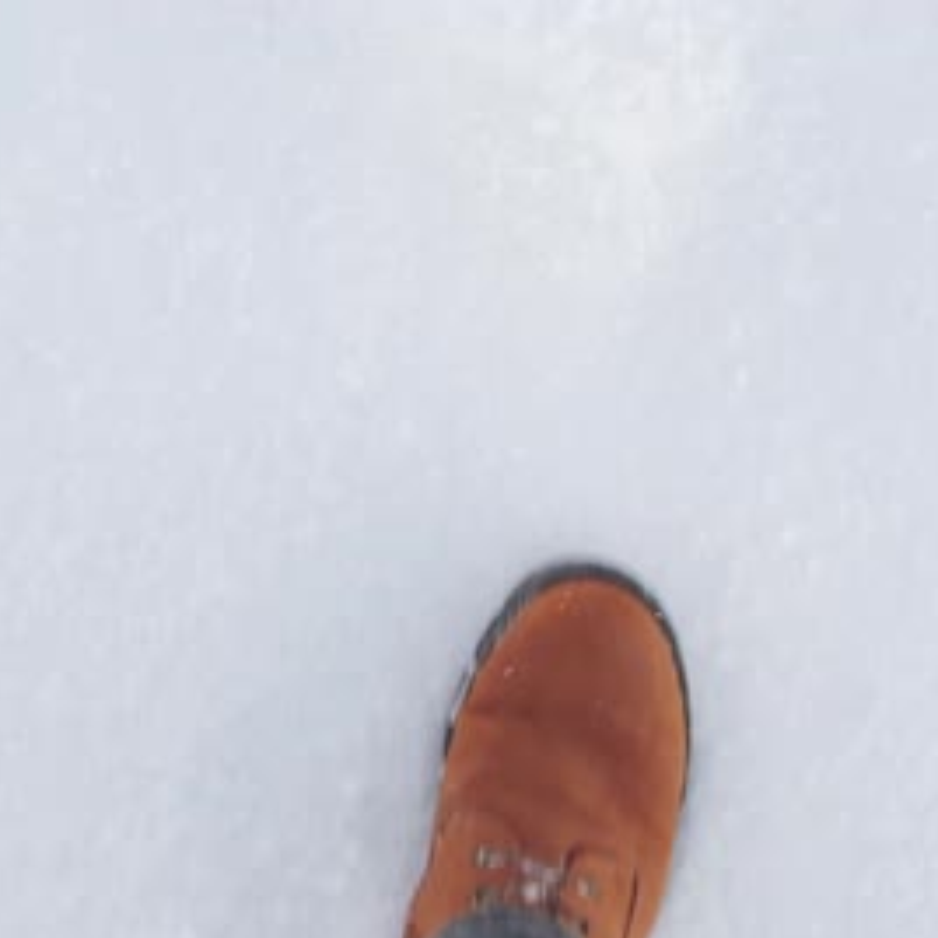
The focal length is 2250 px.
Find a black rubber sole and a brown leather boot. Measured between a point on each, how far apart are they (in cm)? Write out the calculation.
Black rubber sole: at (533, 593), depth: about 105.9 cm
Brown leather boot: at (565, 768), depth: about 106.4 cm
Offset in the image plane: about 8.4 cm
Depth offset = 106.4 - 105.9 = 0.5 cm
Total distance = sqrt(offset in the image plane^2 + depth offset^2) = sqrt(8.4^2 + 0.5^2) = 8.4 cm
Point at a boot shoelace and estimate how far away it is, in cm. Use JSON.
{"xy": [533, 887], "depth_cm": 103.8}
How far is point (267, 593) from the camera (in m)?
1.061
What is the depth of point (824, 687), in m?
1.063
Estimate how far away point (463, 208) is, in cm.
106.1
